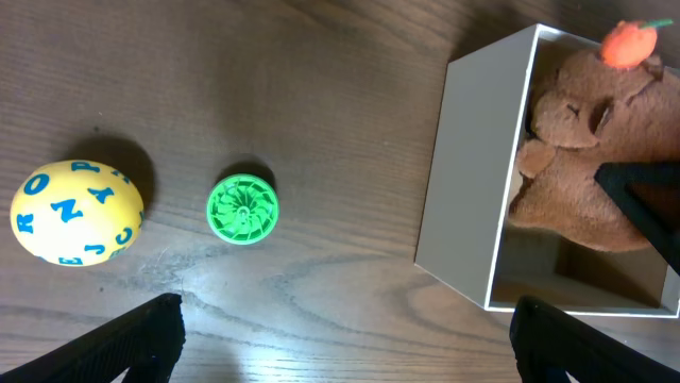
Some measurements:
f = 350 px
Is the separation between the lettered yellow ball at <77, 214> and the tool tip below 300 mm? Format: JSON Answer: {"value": true}
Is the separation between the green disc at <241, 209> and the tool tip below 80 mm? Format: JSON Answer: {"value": false}
